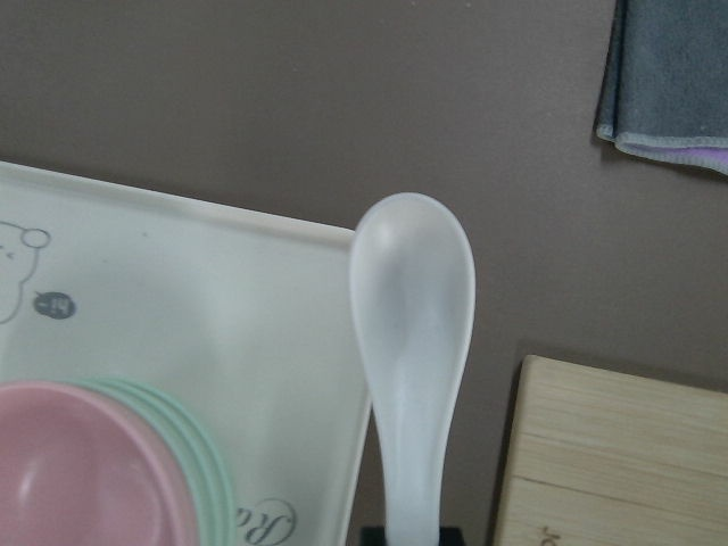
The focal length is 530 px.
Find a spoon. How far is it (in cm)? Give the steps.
Pixel: (412, 295)
Edges: (363, 369), (463, 369)
Apparent span = 463 - 363 = 100 px
Physical span ≈ 3.1 cm
Depth = focal length · physical span / apparent span = 530 · 3.1 / 100 = 16.4 cm
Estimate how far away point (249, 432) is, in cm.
32.0
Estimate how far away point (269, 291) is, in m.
0.33
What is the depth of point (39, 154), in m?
0.36
